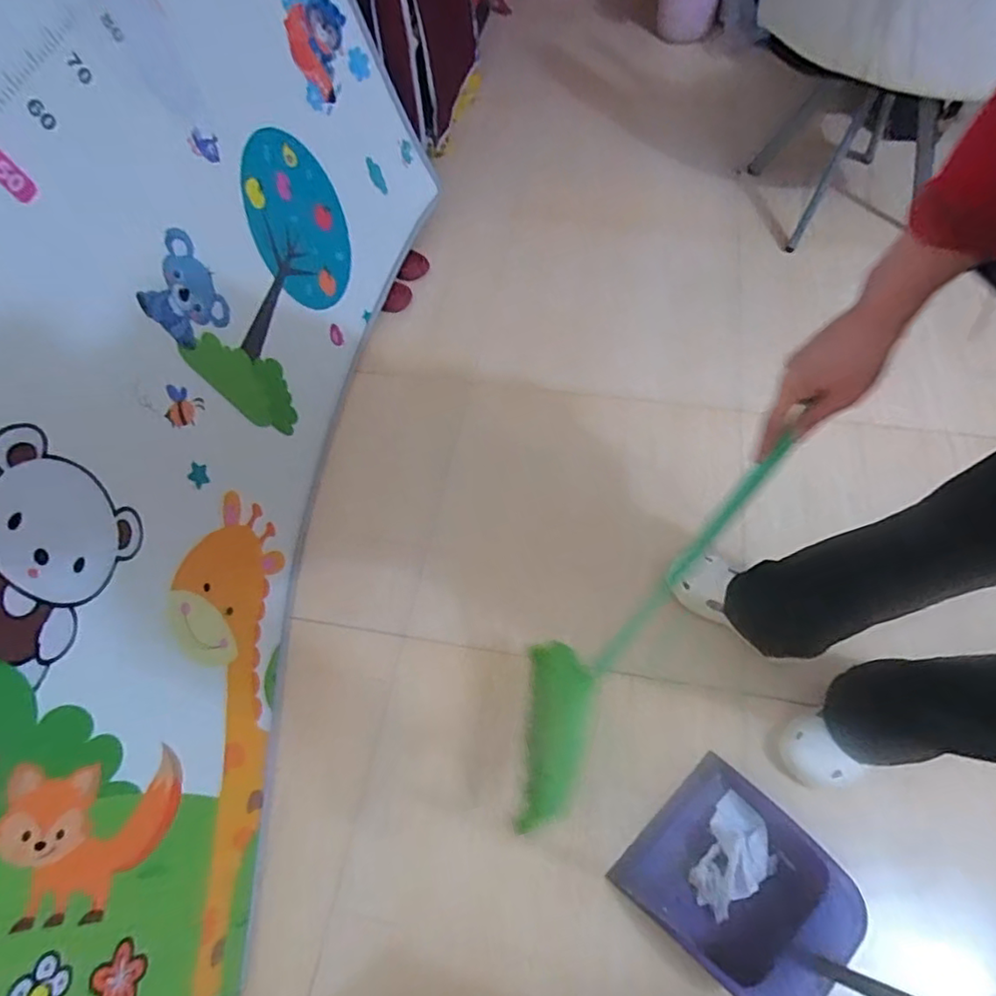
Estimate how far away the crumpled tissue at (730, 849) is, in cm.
83.8
